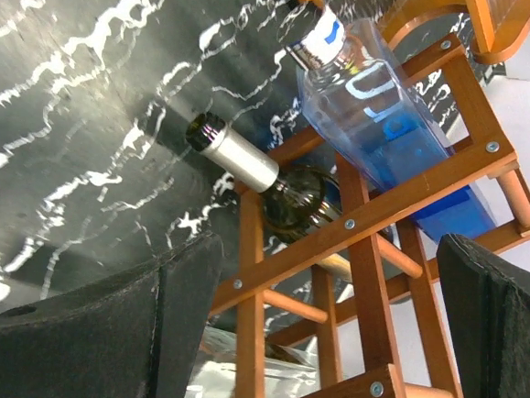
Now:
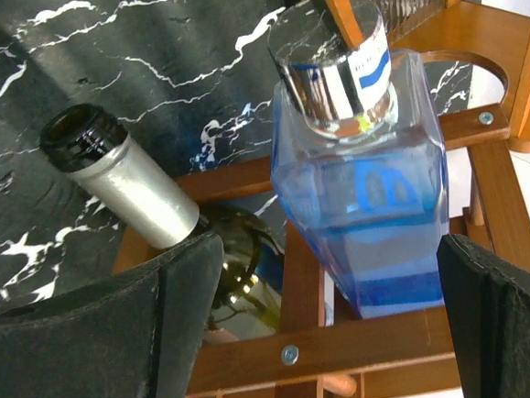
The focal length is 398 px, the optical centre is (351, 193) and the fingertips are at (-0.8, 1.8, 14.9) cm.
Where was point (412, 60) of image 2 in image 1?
[366, 23]
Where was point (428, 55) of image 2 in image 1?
[419, 18]
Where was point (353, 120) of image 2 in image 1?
[332, 63]
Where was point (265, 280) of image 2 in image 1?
[331, 204]
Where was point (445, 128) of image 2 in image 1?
[420, 62]
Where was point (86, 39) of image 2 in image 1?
[190, 85]
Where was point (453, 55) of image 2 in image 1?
[438, 12]
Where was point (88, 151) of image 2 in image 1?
[208, 136]
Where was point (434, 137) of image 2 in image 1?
[387, 61]
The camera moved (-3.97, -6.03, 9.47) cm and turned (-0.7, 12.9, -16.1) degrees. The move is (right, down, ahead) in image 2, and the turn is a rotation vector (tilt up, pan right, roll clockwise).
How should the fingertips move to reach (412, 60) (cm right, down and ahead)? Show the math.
Match in image 1: (366, 23)
Lens distortion: small
Without the rotation = (366, 23) rotated by (0.7, -12.9, 16.1) degrees = (325, 15)
Disparity in x = 325 - 412 = -87 px
Pixels from centre = 325 - 351 = -26 px
Depth = (focal length * move right - pixels from centre * move ahead) / disparity = (398 * (-3.97) - (-26) * 9.47) / (-87) = (-1580.06 - (-246.22)) / (-87) = -1333.84 / (-87) = 15.3 cm
Right of the camera = (x - centre x) * depth / focal length = (412 - 351) * 15.3 / 398 = 2.3 cm
Down from the camera = (y - centre y) * depth / focal length = (60 - 193) * 15.3 / 398 = -5.1 cm
Offset = (right, down, depth) - fingertips = (2.3, -5.1, 15.3) - (-0.8, 1.8, 14.9) = (3.1, -6.9, 0.4) cm
Would closing now pinch that exact spot? no
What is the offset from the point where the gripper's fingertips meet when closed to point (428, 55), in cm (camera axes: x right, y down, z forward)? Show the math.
Match in image 1: (419, 18)
Lens distortion: small
Without the rotation = (419, 18) rotated by (0.7, -12.9, 16.1) degrees = (375, 30)
Disparity in x = 375 - 428 = -53 px
Pixels from centre = 375 - 351 = 24 px
Depth = (focal length * move right - pixels from centre * move ahead) / disparity = (398 * (-3.97) - 24 * 9.47) / (-53) = (-1580.06 - 227.28) / (-53) = -1807.34 / (-53) = 34.1 cm
Right of the camera = (x - centre x) * depth / focal length = (428 - 351) * 34.1 / 398 = 6.6 cm
Down from the camera = (y - centre y) * depth / focal length = (55 - 193) * 34.1 / 398 = -11.8 cm
Offset = (right, down, depth) - fingertips = (6.6, -11.8, 34.1) - (-0.8, 1.8, 14.9) = (7.4, -13.6, 19.2) cm
Would closing now pinch that exact spot? no
